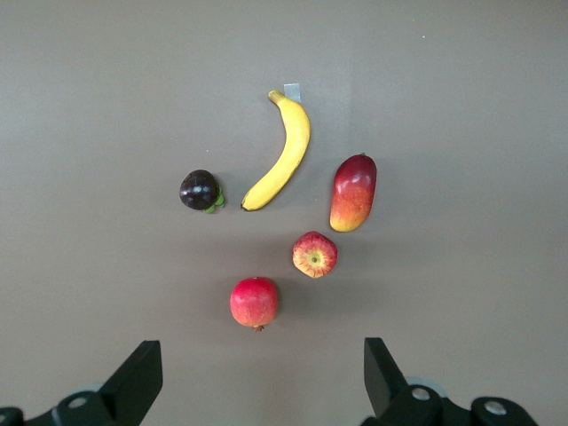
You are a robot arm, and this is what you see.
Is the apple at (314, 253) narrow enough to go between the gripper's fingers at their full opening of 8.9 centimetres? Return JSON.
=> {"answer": true}
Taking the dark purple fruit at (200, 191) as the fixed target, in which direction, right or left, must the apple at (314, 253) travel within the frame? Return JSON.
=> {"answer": "left"}
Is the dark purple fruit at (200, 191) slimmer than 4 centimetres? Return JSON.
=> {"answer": false}
